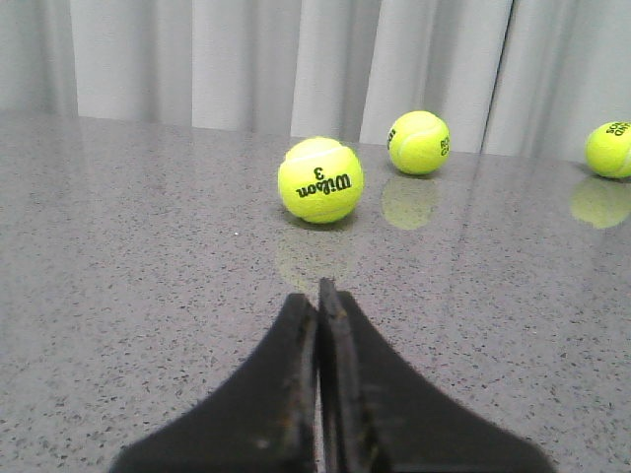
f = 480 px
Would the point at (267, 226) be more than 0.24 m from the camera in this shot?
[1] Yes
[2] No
1
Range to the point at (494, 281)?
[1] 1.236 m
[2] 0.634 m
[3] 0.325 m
3
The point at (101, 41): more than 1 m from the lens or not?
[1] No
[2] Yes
1
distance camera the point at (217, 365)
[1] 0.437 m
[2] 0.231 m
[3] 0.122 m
2
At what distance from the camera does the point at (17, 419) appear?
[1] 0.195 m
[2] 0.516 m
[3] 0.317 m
1
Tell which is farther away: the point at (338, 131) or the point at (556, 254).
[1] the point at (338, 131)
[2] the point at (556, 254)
1
